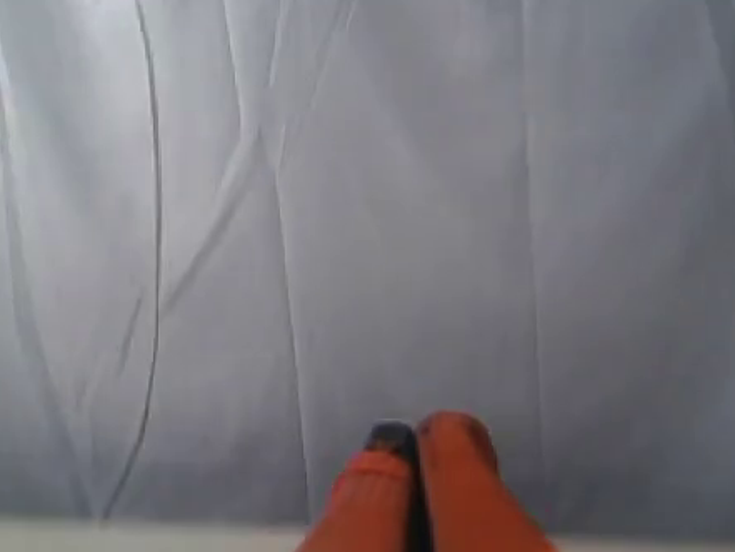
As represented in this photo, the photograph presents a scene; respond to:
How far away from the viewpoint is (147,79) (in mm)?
810

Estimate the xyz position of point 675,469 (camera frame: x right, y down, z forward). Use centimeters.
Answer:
(30.1, 18.9, 79.3)

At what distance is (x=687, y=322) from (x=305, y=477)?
417mm

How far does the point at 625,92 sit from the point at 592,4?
0.082 meters

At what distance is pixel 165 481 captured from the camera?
2.976 ft

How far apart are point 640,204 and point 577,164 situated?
0.225ft

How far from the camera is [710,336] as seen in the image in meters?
0.757

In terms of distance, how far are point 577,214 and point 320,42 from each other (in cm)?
28.8

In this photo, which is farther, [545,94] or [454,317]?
[454,317]

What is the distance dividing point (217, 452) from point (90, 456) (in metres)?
0.145

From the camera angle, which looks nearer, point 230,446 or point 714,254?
point 714,254

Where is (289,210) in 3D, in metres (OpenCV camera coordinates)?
(-0.077, -0.064, 0.812)

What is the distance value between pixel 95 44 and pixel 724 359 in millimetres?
671

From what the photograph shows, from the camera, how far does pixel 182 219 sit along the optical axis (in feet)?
2.744

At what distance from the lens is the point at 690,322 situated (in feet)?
2.485

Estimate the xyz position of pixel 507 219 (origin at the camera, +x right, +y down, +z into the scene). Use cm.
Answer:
(13.3, -5.4, 77.0)

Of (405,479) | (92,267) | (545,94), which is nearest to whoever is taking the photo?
(405,479)

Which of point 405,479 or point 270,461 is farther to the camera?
point 270,461

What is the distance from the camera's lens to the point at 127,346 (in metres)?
0.879

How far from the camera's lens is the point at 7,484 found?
947 mm

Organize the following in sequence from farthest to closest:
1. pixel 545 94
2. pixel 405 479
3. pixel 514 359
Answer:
pixel 514 359
pixel 545 94
pixel 405 479

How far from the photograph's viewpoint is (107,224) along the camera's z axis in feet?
2.798

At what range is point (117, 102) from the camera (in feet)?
2.695
